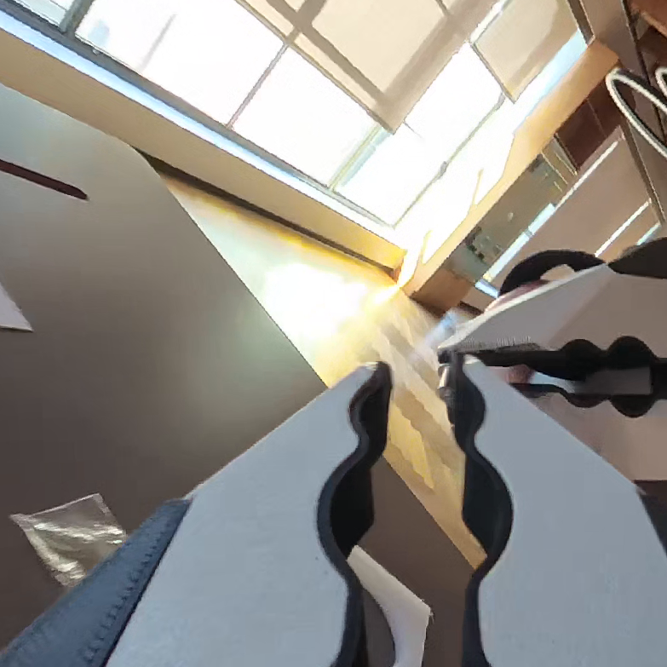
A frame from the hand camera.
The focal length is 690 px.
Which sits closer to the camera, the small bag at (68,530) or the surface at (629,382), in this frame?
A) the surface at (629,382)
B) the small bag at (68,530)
A
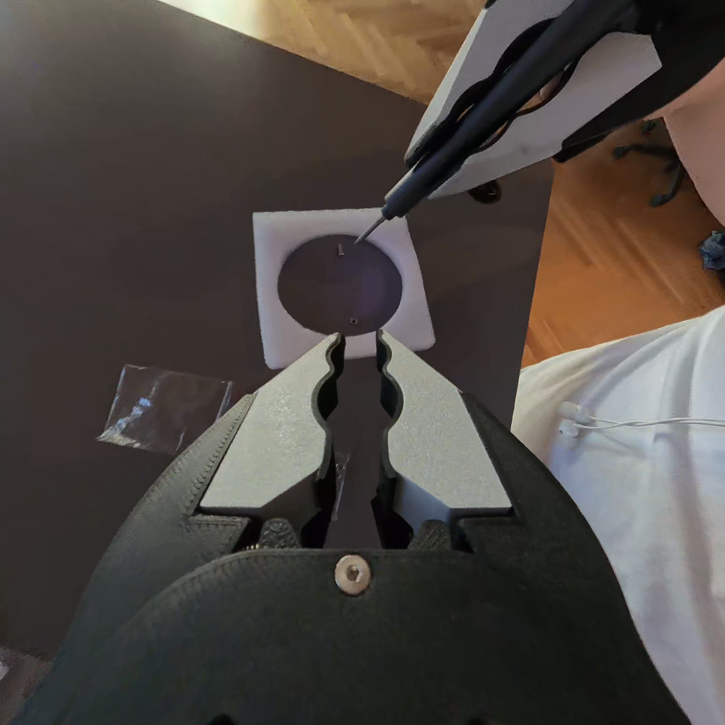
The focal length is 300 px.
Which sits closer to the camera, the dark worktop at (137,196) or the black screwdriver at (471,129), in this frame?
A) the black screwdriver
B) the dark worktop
A
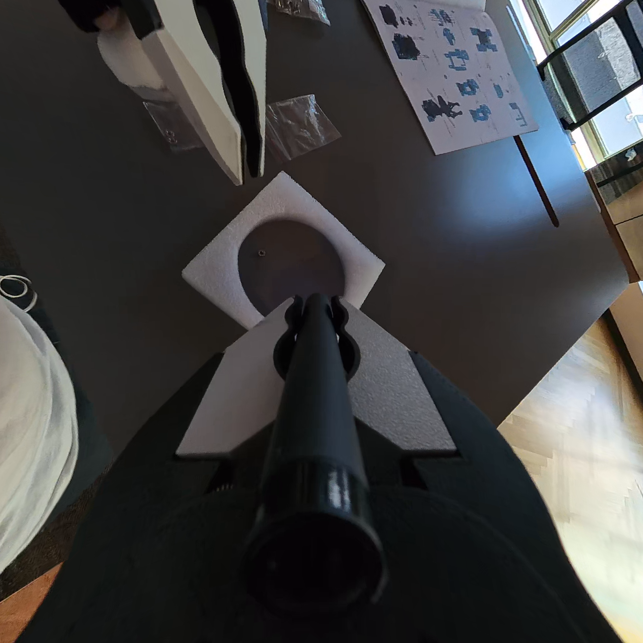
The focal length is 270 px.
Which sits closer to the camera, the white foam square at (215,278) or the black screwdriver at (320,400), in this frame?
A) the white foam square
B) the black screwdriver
B
